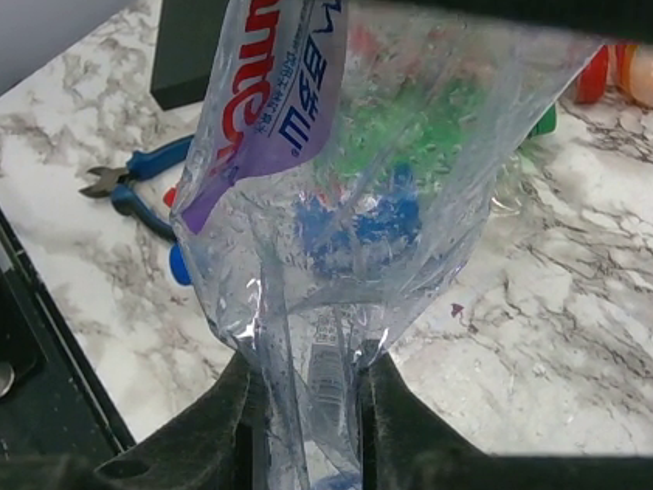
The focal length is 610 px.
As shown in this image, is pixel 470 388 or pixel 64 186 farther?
pixel 64 186

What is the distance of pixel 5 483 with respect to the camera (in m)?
0.04

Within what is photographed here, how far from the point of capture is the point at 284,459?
118 mm

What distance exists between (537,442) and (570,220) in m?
0.15

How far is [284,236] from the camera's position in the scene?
11.9 centimetres

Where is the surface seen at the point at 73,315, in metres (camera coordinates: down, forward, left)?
(0.054, 0.464, 0.191)

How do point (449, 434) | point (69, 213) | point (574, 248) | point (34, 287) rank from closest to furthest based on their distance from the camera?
point (449, 434) → point (574, 248) → point (34, 287) → point (69, 213)

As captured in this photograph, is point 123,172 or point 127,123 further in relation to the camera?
point 127,123

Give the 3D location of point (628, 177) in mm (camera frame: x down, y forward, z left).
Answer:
(-44, 393, -199)

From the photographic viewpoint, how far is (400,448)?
80 millimetres

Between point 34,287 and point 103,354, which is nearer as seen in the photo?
point 103,354

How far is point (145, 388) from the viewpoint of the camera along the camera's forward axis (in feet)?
1.35

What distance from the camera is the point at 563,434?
0.32 metres

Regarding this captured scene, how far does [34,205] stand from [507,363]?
42.3cm

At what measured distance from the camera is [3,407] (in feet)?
1.42

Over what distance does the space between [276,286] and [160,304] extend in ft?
1.14

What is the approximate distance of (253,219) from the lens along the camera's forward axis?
11.8cm

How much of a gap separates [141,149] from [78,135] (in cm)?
8.0

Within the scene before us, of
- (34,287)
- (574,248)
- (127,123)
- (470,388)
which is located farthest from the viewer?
(127,123)

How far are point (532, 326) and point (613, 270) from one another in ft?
0.20

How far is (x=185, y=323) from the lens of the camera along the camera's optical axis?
431 mm

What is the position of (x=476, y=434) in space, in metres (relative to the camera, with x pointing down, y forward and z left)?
(0.107, 0.334, -0.085)

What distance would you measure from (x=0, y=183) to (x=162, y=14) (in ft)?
0.72
